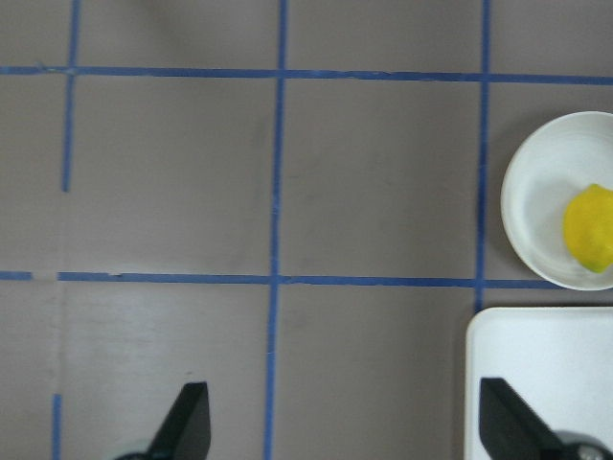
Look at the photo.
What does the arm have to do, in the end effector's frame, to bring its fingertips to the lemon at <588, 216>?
28.0 centimeters right, then 3.8 centimeters up, then 31.2 centimeters forward.

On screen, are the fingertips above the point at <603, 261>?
No.

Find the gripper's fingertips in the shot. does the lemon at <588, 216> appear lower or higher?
Higher.

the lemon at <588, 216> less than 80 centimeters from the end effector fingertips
Yes.

